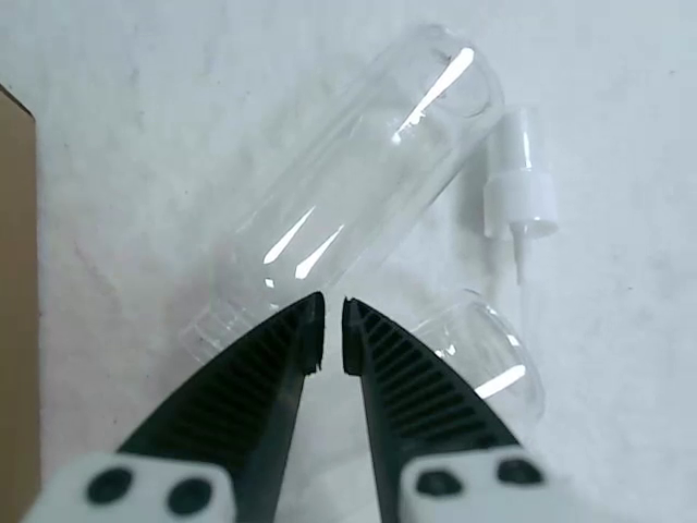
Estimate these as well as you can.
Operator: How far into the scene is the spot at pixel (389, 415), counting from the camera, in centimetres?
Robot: about 9.4 centimetres
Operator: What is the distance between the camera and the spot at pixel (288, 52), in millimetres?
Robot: about 186 millimetres
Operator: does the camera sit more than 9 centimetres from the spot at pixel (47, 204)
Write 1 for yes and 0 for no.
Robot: 1
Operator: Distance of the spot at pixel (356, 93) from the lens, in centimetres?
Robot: about 18.4 centimetres
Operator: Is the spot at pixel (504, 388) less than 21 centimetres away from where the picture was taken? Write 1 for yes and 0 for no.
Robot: 1
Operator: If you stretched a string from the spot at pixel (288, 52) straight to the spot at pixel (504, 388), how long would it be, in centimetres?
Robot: about 14.4 centimetres
